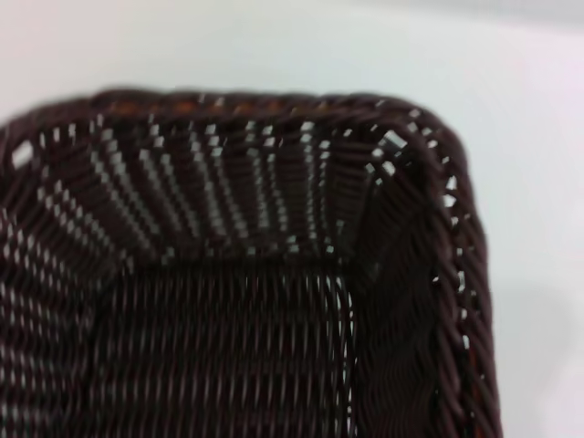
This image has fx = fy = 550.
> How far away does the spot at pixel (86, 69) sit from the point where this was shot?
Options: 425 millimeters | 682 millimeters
425 millimeters
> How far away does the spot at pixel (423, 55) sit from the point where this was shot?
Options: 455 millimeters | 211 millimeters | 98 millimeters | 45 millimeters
455 millimeters
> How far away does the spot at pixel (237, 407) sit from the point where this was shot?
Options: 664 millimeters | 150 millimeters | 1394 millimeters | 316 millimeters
316 millimeters
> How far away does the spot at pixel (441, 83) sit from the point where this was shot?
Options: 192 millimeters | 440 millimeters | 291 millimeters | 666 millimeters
440 millimeters
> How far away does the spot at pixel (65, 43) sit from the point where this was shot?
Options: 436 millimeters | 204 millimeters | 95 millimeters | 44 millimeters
436 millimeters
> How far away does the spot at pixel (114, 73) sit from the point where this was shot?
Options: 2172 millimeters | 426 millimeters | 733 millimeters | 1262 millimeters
426 millimeters
